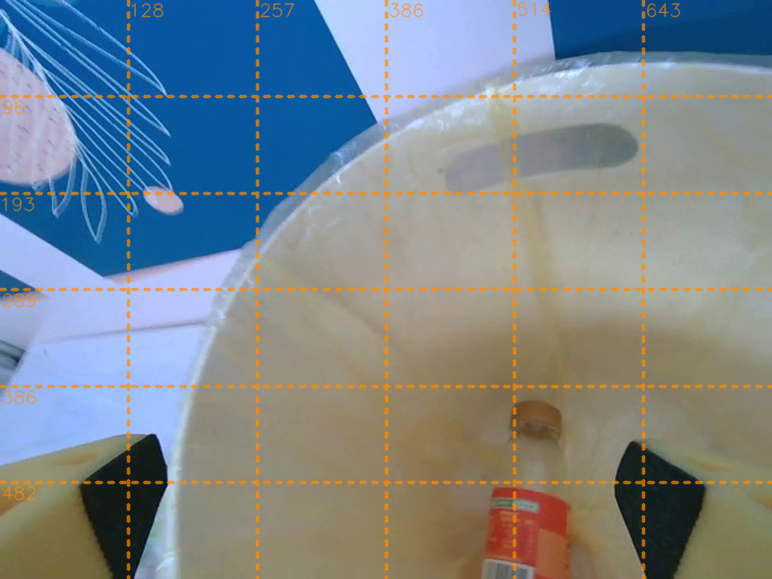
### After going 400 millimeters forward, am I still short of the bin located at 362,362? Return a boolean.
false

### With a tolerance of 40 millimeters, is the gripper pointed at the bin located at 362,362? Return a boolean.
false

